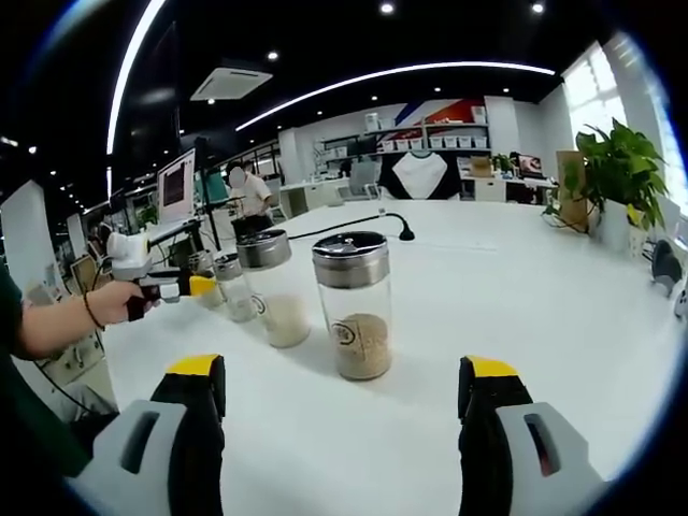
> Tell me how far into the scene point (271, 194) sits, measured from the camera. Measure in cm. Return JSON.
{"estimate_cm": 242.6}
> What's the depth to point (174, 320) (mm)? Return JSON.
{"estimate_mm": 300}
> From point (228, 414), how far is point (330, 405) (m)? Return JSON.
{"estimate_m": 0.094}
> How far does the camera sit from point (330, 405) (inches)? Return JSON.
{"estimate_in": 6.2}
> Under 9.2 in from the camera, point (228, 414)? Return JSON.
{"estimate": true}
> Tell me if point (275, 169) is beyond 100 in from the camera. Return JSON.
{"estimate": true}
